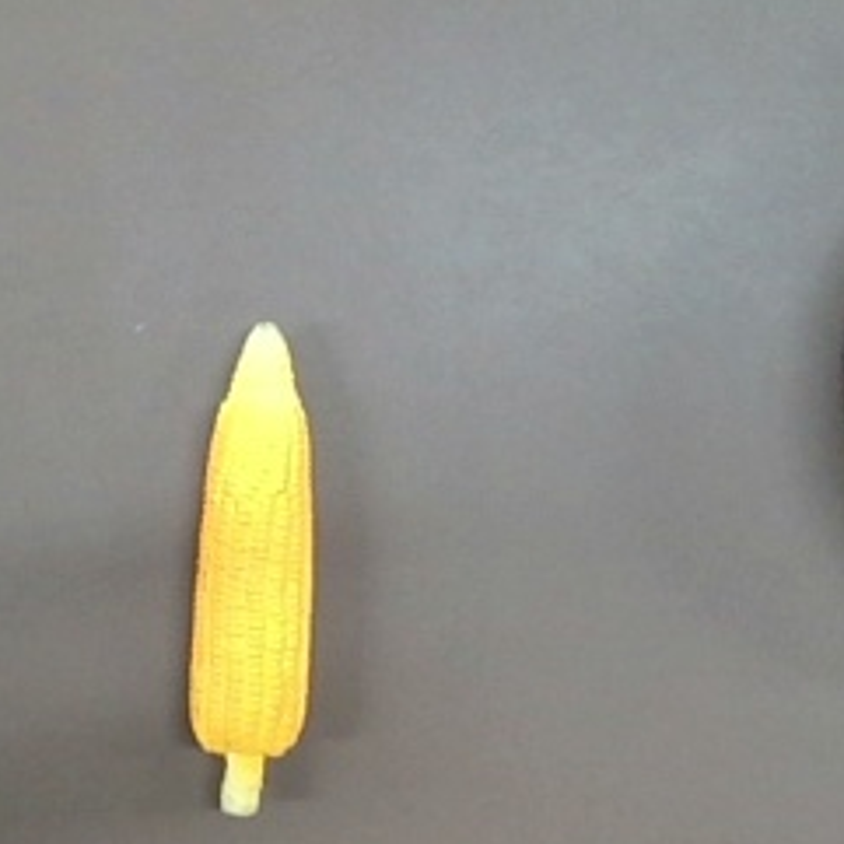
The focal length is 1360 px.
### Across, is the corn bigger than 0.07 meters? (yes/no)
No.

### length the corn please
(Unit: metres) Roughly is fine.
0.21

### depth from camera for the corn
(Unit: metres) Roughly is fine.
0.56

